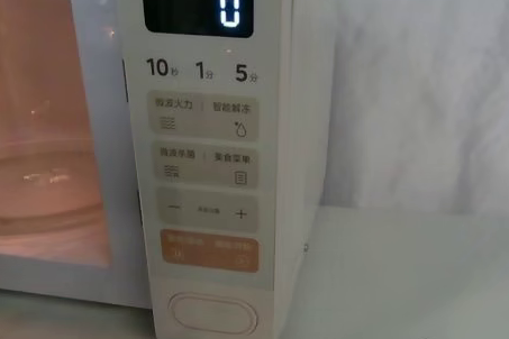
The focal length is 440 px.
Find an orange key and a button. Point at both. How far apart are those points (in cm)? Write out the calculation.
Orange key: at (208, 249), depth ≈ 25.8 cm
Button: at (210, 313), depth ≈ 27.9 cm
Offset across the image ≈ 4.2 cm
Depth offset = 27.9 − 25.8 = 2.1 cm
Distance = √(offset across the image² + depth offset²) = √(4.2² + 2.1²) = 4.7 cm
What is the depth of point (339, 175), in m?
0.60
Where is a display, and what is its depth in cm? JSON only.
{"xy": [199, 6], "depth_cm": 20.3}
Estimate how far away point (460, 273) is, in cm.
41.9
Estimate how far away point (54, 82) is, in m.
0.55
